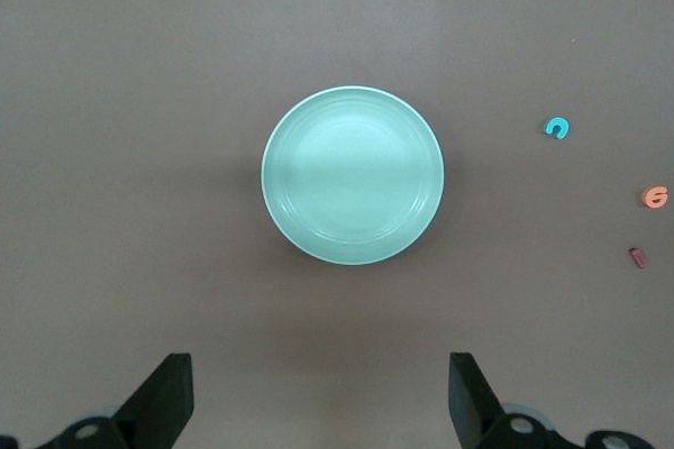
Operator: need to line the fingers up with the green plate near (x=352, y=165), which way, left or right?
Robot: Right.
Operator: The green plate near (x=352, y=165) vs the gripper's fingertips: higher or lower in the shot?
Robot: Higher.
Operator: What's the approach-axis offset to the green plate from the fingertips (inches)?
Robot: 13.1 in.
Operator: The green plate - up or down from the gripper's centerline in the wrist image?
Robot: Up.
